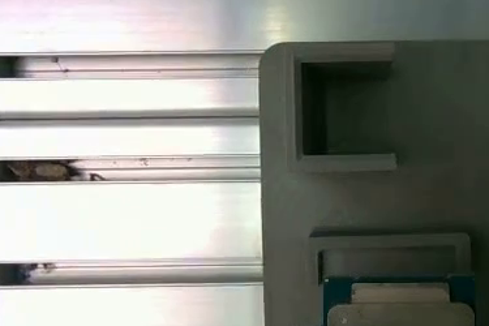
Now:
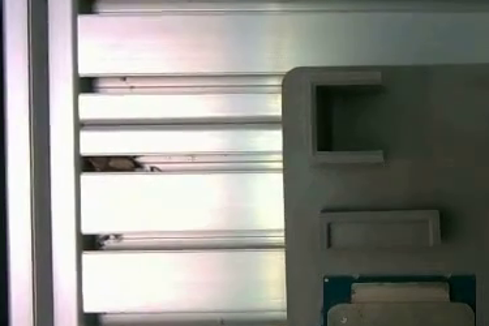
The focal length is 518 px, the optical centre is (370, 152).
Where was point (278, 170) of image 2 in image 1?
[256, 179]
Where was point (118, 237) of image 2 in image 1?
[48, 267]
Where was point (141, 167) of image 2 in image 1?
[78, 175]
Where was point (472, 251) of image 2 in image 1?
out of view
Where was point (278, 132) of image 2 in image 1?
[256, 129]
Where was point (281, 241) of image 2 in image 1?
[259, 274]
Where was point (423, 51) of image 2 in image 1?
[446, 23]
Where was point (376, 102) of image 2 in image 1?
[385, 89]
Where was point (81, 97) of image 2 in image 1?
out of view
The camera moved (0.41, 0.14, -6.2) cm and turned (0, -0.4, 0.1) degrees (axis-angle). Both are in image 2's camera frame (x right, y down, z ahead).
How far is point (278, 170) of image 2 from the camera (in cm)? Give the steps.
Match in image 1: (256, 179)
Lens distortion: small
With the camera's turn undone = (256, 179) rotated by (0, 0.4, -0.1) degrees = (260, 179)
Disparity in x = 260 - 278 = -18 px
Pixels from centre = 260 - 370 = -110 px
Depth = (focal length · move right - pixels from centre · move ahead) / disparity = (518 · 0.41 - (-110) · (-6.2)) / (-18) = (212.38 - 682) / (-18) = -469.62 / (-18) = 26.1 cm
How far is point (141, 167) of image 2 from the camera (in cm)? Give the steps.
Match in image 1: (78, 175)
Lens distortion: small
With the camera's turn undone = (78, 175) rotated by (0, 0.4, -0.1) degrees = (83, 175)
Disparity in x = 83 - 141 = -58 px
Pixels from centre = 83 - 370 = -287 px
Depth = (focal length · move right - pixels from centre · move ahead) / disparity = (518 · 0.41 - (-287) · (-6.2)) / (-58) = (212.38 - 1779.4) / (-58) = -1567.02 / (-58) = 27.0 cm
